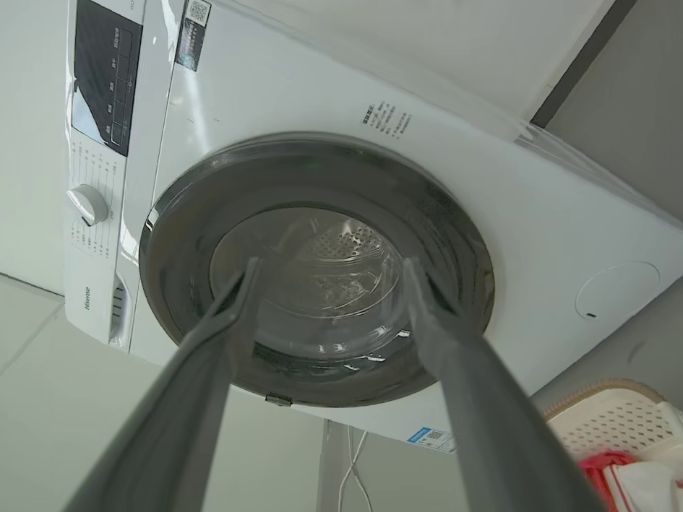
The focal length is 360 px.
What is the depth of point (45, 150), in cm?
112.2
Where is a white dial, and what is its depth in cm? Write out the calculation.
Position in the image: (86, 198)
Endpoints: (78, 185), (100, 221)
Apparent span = sqrt((100 - 78)^2 + (221 - 185)^2) = 42 px
Actual span ≈ 5.4 cm
Depth = focal length * actual span / apparent span = 360 * 5.4 / 42 = 46.3 cm
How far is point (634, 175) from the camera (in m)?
0.64
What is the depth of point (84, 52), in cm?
38.0
